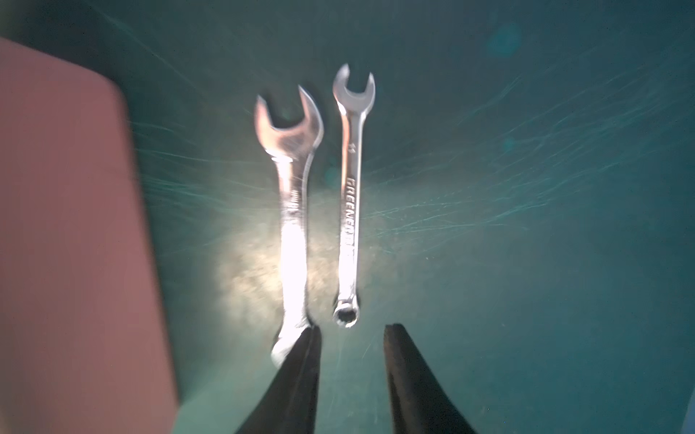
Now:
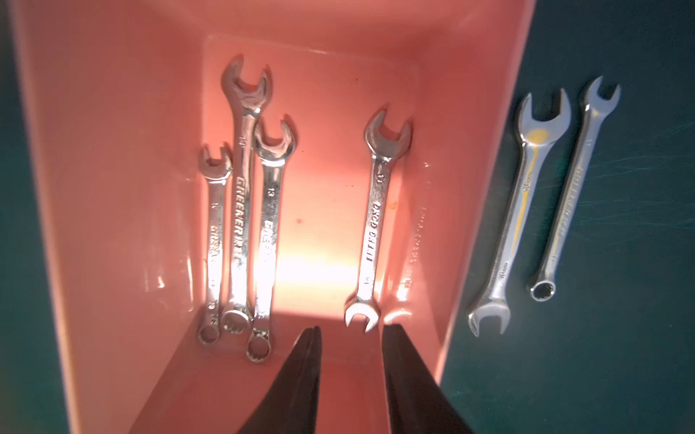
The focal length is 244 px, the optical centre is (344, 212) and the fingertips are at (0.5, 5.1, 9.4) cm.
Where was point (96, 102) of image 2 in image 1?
out of view
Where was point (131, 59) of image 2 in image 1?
out of view
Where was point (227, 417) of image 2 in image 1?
out of view
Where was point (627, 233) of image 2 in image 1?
[432, 241]
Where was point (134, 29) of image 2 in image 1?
out of view
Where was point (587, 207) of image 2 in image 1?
[380, 217]
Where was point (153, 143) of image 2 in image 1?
out of view
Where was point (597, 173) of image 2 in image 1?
[381, 179]
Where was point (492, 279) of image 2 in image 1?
[283, 311]
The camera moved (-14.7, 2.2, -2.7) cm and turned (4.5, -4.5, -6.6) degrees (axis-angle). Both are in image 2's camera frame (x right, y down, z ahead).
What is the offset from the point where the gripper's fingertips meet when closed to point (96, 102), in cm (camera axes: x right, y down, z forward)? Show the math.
Match in image 1: out of view, so can't triangulate
Estimated depth ≈ 9.2 cm
Right of the camera ≈ -9.4 cm
Down from the camera ≈ -3.9 cm
Offset = (right, down, depth) - fingertips = (-9.4, -3.9, 9.2) - (0.5, 5.1, 9.4) = (-9.9, -9.0, -0.2) cm
Between the fingers? no
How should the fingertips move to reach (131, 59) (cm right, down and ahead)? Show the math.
Match in image 1: out of view, so can't triangulate
Estimated depth ≈ 10.4 cm
Right of the camera ≈ -9.1 cm
Down from the camera ≈ -6.1 cm
Offset = (right, down, depth) - fingertips = (-9.1, -6.1, 10.4) - (0.5, 5.1, 9.4) = (-9.6, -11.2, 1.0) cm
Between the fingers? no
